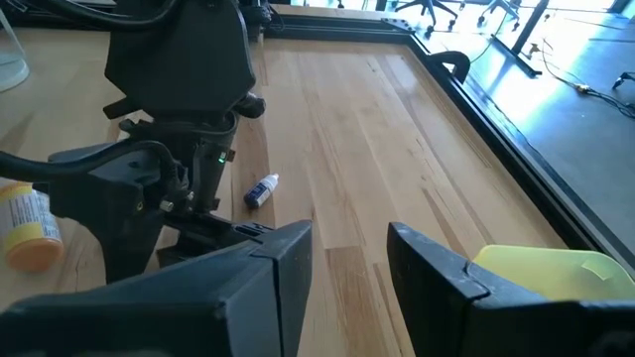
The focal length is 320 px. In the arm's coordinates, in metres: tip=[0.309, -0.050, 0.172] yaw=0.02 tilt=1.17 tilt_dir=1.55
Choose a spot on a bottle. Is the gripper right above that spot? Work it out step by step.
Bottle: pixel (259, 193)
Where the gripper would land: below the picture
Offset right in the picture ≈ -0.064 m
Offset up in the picture ≈ 0.166 m
Picture right, in the arm's axes = (cos(yaw), sin(yaw)) = (cos(0.02), sin(0.02)) = (1.000, 0.020)
Picture up, in the arm's axes = (-sin(yaw), cos(yaw)) = (-0.020, 1.000)
Move = offset right · picture right + offset up · picture up = -0.064 · (1.000, 0.020) + 0.166 · (-0.020, 1.000) = (-0.067, 0.165) m
New position = tip + move = (0.309, -0.050) + (-0.067, 0.165) = (0.242, 0.115) m
Distance to move = √((-0.067)² + 0.165²) = 0.178 m
Lined up (within 0.02 m)? 0.178 ≥ 0.02, so no
